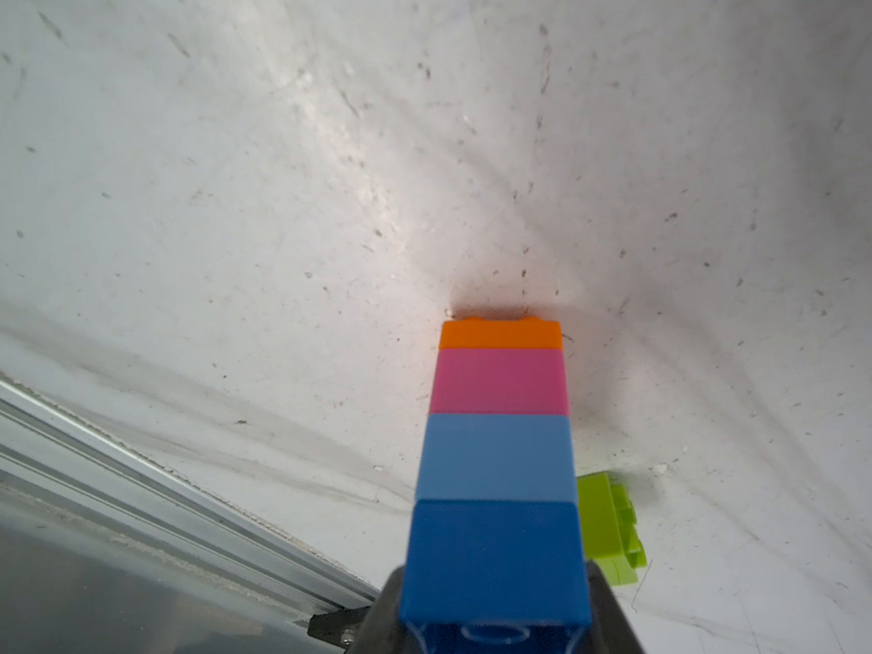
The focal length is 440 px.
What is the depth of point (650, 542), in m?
0.23
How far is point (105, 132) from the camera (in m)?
0.09
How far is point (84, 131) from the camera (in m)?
0.09
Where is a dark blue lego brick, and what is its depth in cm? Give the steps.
Position in the image: (493, 596)
Opposite edges: (403, 581), (586, 584)
Size in the image = sqrt((586 - 403)^2 + (584 - 581)^2) = 183 px
Real size: about 3.1 cm
Depth = focal length * real size / size in the image = 440 * 3.1 / 183 = 7.5 cm
